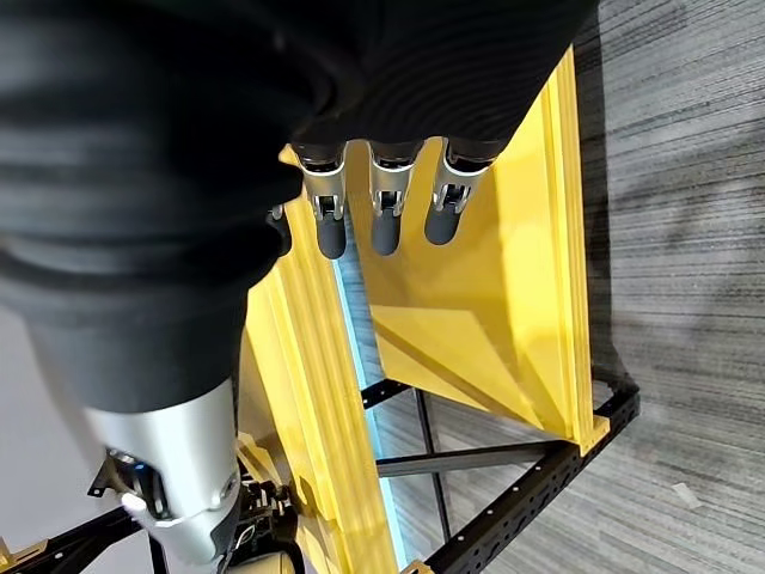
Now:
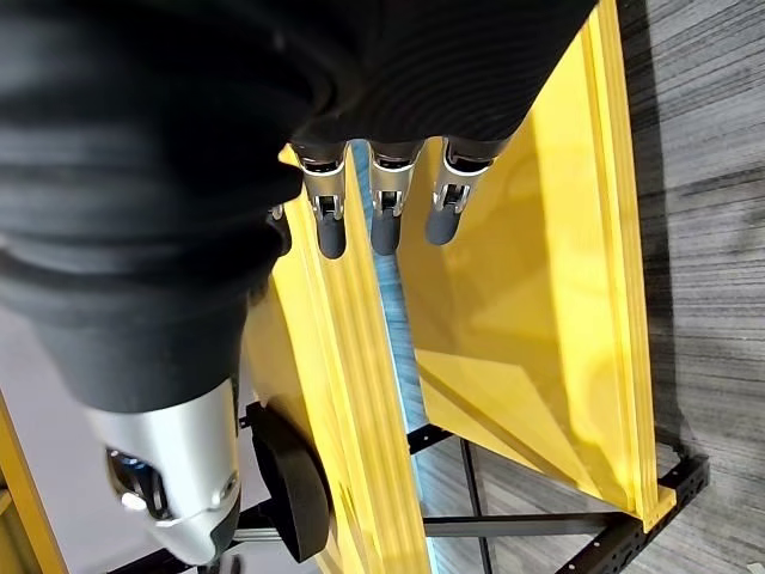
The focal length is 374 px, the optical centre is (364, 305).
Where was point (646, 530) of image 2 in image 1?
[582, 453]
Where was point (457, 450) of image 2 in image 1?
[413, 406]
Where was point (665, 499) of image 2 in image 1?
[599, 426]
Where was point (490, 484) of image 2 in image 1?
[444, 436]
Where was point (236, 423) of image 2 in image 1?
on the gripper
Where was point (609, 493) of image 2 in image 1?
[549, 423]
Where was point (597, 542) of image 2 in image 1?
[538, 466]
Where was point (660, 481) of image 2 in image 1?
[595, 412]
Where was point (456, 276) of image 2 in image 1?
[409, 227]
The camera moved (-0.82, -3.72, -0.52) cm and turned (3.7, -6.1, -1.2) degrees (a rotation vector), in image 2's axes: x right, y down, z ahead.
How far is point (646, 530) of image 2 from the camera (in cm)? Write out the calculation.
Match in image 1: (582, 453)
Lens distortion: small
With the camera's turn undone = (582, 453) rotated by (-3.7, 6.1, 1.2) degrees = (643, 499)
Shift in y = 499 - 530 = -31 px
Pixels from centre = 499 - 305 = 194 px
Depth = (focal length * move down - pixels from centre * move ahead) / shift = (374 * (-3.72) - 194 * (-0.52)) / (-31) = (-1391.28 - (-100.88)) / (-31) = -1290.4 / (-31) = 41.6 cm
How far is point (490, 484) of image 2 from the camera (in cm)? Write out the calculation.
Match in image 1: (444, 436)
Lens distortion: small
With the camera's turn undone = (444, 436) rotated by (-3.7, 6.1, 1.2) degrees = (486, 470)
Shift in y = 470 - 484 = -14 px
Pixels from centre = 470 - 305 = 165 px
Depth = (focal length * move down - pixels from centre * move ahead) / shift = (374 * (-3.72) - 165 * (-0.52)) / (-14) = (-1391.28 - (-85.8)) / (-14) = -1305.48 / (-14) = 93.2 cm
